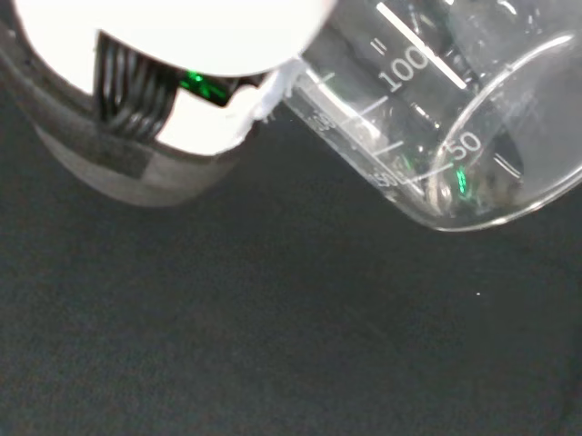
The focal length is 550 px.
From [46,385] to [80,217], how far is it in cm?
7.1

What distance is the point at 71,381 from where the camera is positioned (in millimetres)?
234

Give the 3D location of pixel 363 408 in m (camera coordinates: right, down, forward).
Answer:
(0.031, 0.084, 0.247)

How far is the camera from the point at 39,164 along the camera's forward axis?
0.785 feet

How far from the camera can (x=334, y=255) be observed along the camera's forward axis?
0.251m

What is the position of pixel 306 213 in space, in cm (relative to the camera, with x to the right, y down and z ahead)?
(0.6, -0.2, 25.0)

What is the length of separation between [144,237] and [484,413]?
0.561 feet

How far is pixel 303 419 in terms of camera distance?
24.3cm

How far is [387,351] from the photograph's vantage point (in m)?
0.250

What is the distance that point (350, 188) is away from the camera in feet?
0.831

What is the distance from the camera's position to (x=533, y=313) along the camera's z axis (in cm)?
25.9

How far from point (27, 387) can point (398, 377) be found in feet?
0.518

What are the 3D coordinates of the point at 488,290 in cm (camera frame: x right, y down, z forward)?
(9.0, 3.3, 25.7)

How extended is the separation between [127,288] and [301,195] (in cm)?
8.6

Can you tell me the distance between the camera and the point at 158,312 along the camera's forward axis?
24.0cm

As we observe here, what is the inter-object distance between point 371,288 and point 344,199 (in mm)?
42

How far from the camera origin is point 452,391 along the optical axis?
252mm

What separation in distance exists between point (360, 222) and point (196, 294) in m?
0.080
